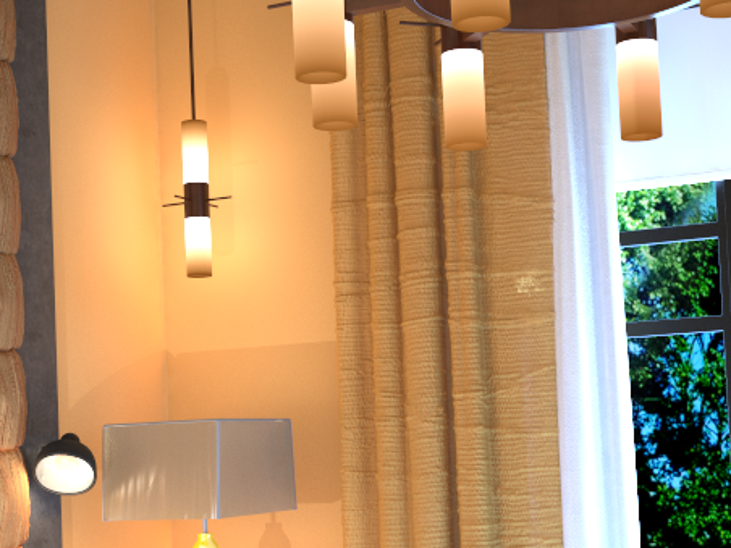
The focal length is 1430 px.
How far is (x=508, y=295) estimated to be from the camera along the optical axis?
4.45 metres

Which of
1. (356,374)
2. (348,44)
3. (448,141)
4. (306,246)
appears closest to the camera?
(348,44)

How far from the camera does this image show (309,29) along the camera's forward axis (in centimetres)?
240

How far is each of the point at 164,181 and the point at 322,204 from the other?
654mm

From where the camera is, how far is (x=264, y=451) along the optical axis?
448 centimetres

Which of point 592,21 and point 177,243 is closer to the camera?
point 592,21

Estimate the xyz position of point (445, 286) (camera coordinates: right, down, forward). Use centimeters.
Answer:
(25, 4, 456)

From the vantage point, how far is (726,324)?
15.0 feet

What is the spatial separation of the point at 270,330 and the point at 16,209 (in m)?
1.05

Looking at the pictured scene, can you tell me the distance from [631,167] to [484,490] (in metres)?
1.18

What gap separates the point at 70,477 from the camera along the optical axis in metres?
4.36

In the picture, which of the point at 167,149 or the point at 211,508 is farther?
the point at 167,149

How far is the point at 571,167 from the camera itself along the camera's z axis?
441cm

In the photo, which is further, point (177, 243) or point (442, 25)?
point (177, 243)

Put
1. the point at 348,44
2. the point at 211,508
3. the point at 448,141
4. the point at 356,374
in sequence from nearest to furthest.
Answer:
the point at 348,44 → the point at 448,141 → the point at 211,508 → the point at 356,374

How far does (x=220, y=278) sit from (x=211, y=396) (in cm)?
42

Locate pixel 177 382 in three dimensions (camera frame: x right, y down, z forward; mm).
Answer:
(-675, 389, 5117)

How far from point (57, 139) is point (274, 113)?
2.55 feet

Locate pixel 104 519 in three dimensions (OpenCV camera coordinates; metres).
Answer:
(-0.80, 0.76, 4.36)

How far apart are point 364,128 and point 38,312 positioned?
1211 millimetres

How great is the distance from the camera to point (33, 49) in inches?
179

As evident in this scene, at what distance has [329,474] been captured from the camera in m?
4.83

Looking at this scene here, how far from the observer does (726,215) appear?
15.0ft
